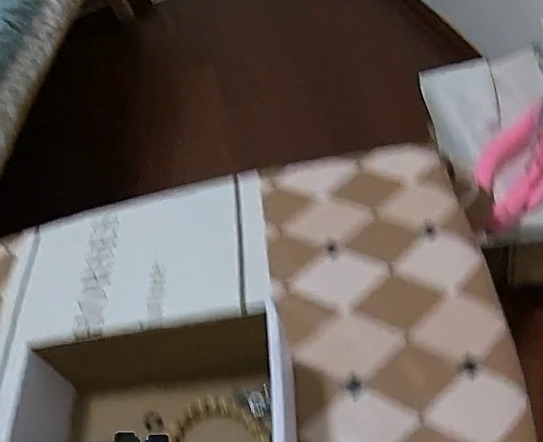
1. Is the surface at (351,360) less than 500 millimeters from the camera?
yes
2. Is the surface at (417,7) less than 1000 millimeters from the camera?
no
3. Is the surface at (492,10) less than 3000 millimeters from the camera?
yes
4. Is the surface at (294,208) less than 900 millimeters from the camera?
yes
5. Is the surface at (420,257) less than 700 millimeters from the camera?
yes
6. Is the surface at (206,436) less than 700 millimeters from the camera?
yes
